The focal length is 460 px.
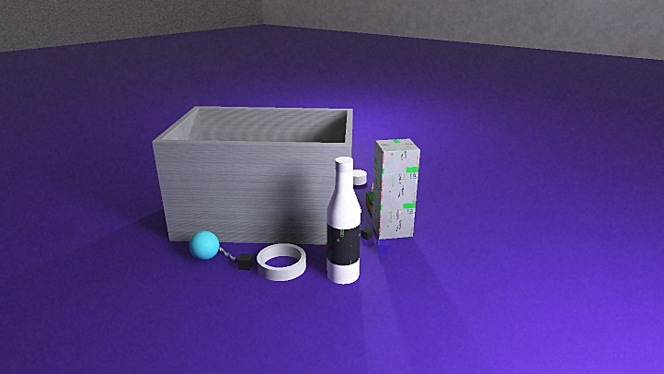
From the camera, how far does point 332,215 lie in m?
0.79

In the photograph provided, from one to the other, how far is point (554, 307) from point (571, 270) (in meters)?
0.14

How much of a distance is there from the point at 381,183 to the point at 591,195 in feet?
2.05

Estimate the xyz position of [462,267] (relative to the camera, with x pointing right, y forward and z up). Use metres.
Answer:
(0.252, 0.888, -0.156)

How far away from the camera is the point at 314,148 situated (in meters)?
0.88

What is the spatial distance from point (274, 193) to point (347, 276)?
22.3 cm

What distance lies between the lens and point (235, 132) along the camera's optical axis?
1.14m

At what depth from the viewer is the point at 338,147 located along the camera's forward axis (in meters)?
0.88

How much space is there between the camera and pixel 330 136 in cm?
112.7

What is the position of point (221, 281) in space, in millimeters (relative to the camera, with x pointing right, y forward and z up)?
(-204, 852, -173)

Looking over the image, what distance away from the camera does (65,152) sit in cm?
146.5

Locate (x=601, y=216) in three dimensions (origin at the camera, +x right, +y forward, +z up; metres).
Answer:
(0.637, 1.079, -0.069)

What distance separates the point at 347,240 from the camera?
0.81 meters

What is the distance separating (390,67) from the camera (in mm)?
2798

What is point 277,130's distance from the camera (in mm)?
1127

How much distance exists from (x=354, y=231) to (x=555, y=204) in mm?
615

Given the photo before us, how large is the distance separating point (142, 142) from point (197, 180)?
2.439ft

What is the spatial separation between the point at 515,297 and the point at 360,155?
0.74 metres
